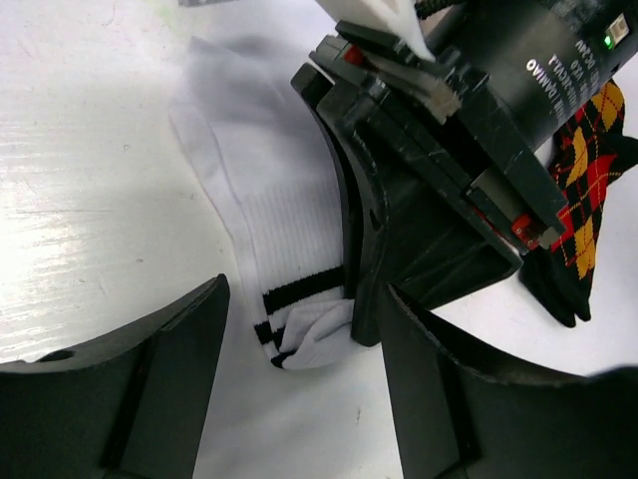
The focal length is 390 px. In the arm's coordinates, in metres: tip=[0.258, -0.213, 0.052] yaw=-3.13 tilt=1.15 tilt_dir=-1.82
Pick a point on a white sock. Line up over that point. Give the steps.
White sock: pixel (253, 144)
Spot straight below the gripper: (261, 294)
Gap right in the picture: about -0.008 m
Gap up in the picture: about 0.073 m
Picture right, in the arm's axes = (cos(yaw), sin(yaw)) = (cos(-3.13), sin(-3.13)) = (-1.000, -0.012)
Picture up, in the arm's axes = (-sin(yaw), cos(yaw)) = (0.012, -1.000)
Move = gap right * picture right + gap up * picture up = -0.008 * (-1.000, -0.012) + 0.073 * (0.012, -1.000) = (0.009, -0.073) m
Goal = tip + move = (0.258, -0.213) + (0.009, -0.073) = (0.267, -0.286) m
Distance to move = sqrt(0.009^2 + (-0.073)^2) = 0.074 m
Lined up to begin with (within 0.02 m)? 0.074 >= 0.02, so no
